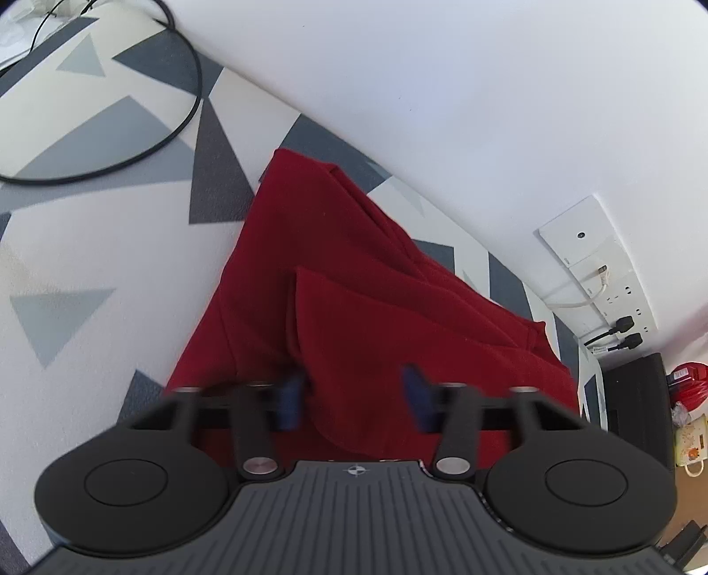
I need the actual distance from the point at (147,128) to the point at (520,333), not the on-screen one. Around 35.6 cm.
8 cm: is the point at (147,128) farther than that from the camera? Yes.
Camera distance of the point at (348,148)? Around 29.4 cm.
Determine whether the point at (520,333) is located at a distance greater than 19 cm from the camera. Yes.
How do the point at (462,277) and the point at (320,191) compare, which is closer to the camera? The point at (320,191).
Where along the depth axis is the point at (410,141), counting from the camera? Around 29.7 cm.
